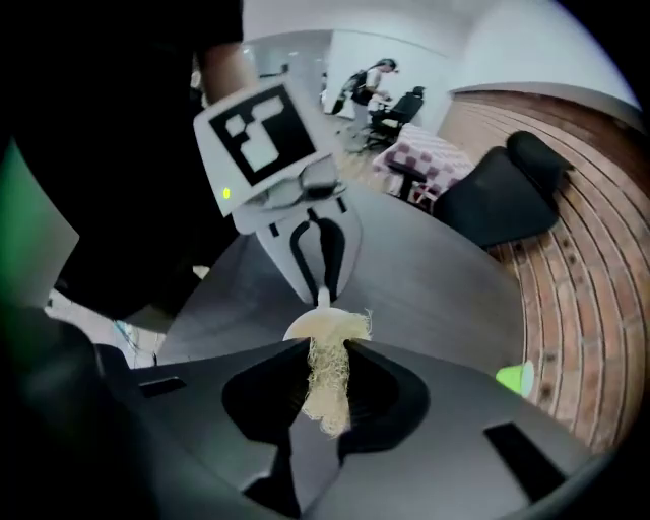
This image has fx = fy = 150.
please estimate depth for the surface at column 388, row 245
around 325 millimetres

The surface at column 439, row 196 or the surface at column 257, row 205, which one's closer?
the surface at column 257, row 205

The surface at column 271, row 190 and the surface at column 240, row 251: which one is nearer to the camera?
the surface at column 271, row 190

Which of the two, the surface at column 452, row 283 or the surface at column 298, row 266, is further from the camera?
the surface at column 452, row 283

